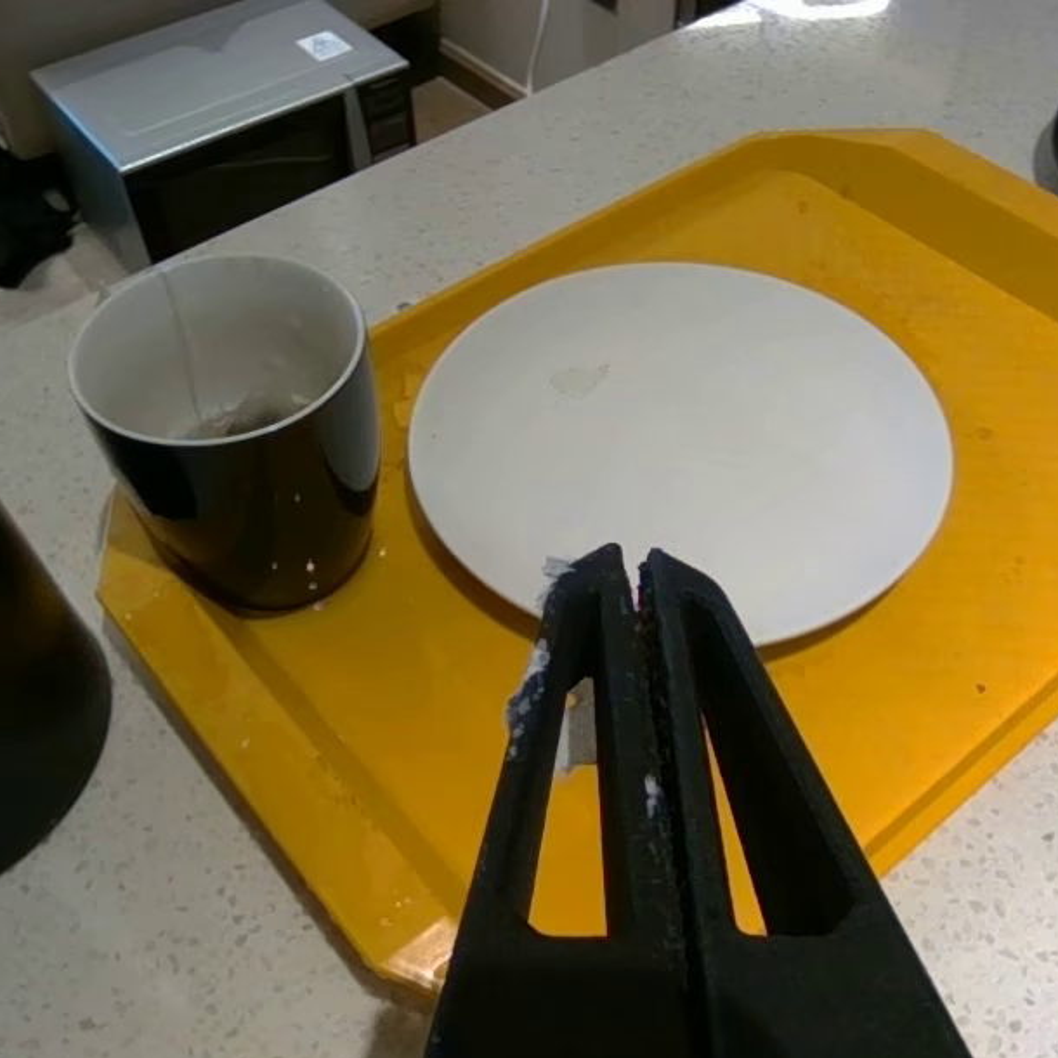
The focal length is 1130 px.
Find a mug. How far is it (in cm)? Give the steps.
Position in the image: (222, 361)
Endpoints: (205, 259), (252, 609)
Size in pixels = sqrt((252 - 205)**2 + (609 - 259)**2) = 353 px
Actual size ~ 11.6 cm
Depth = focal length * actual size / size in pixels = 1130 * 11.6 / 353 = 37.1 cm
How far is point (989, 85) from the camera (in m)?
0.604
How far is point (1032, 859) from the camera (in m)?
0.347
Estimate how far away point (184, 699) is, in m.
0.353
